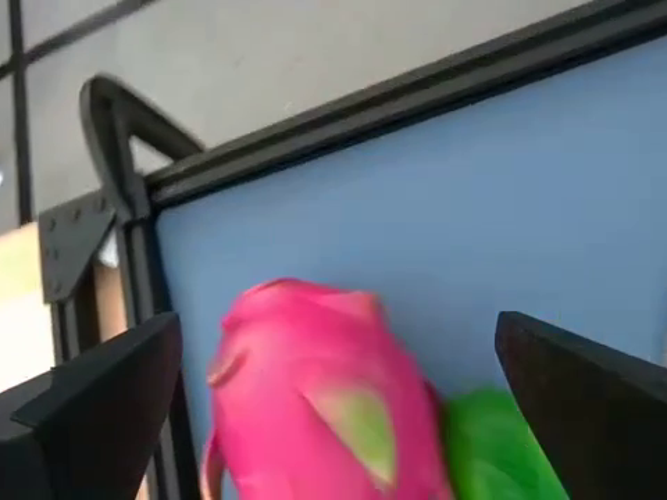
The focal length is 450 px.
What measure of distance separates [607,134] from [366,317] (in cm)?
15.0

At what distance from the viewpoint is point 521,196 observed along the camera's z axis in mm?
225

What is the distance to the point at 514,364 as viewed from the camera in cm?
10.1

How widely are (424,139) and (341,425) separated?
15.6 cm

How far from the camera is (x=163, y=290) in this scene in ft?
0.85

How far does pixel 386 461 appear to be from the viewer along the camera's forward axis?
5.69 inches

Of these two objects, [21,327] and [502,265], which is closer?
[502,265]

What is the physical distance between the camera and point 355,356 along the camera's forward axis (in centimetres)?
15.8

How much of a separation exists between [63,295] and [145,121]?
12.0cm

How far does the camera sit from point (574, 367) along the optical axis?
8.2 cm

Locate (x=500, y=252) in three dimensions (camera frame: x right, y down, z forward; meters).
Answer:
(0.080, 0.001, 0.223)

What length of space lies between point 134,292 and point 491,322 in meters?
0.19

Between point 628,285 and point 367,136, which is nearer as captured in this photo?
point 628,285

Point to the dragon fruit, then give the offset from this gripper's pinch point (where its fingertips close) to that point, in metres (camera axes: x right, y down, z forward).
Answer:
(316, 382), offset (-0.008, 0.025, 0.044)

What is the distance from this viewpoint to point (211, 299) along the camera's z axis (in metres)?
0.26

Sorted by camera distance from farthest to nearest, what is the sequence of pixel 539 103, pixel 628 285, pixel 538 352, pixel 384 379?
pixel 539 103, pixel 628 285, pixel 384 379, pixel 538 352

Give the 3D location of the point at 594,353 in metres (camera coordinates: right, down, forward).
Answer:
(0.045, 0.018, 0.081)

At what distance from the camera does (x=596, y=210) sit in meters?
0.21
